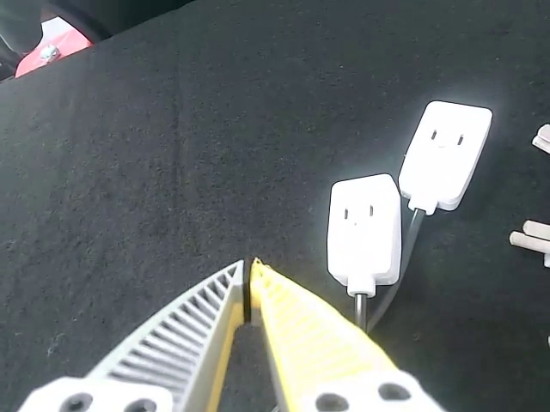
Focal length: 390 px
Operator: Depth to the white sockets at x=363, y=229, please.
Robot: Approx. 0.176 metres
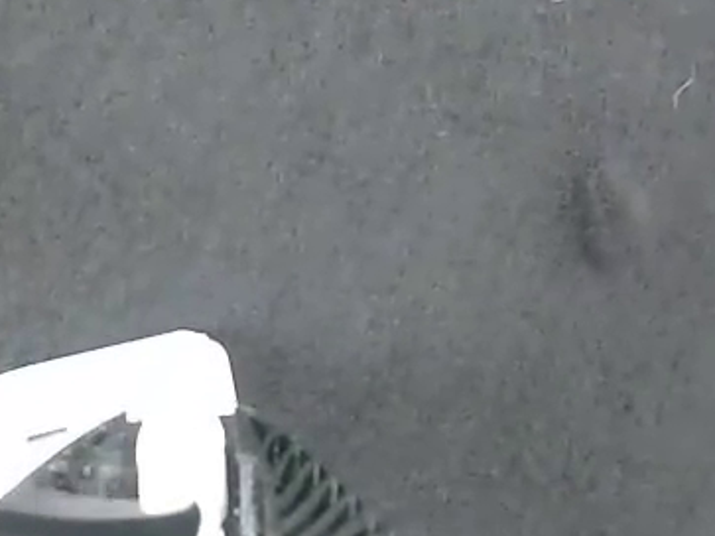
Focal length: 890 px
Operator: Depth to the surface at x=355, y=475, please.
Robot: Approx. 0.166 metres
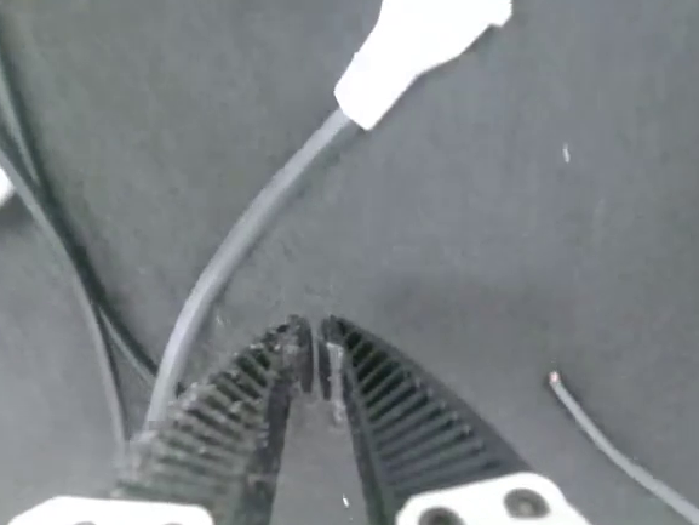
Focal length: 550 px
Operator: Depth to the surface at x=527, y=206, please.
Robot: Approx. 0.141 metres
